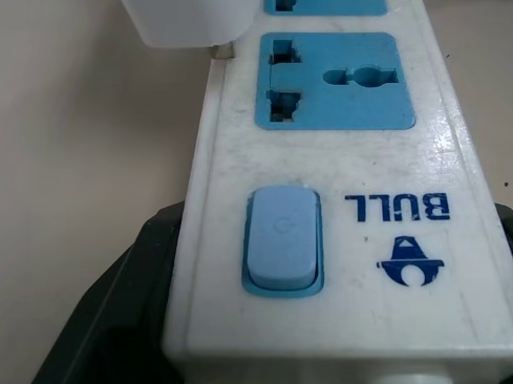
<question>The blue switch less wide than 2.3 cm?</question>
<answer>Yes.</answer>
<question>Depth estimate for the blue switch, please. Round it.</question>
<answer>6 cm.</answer>
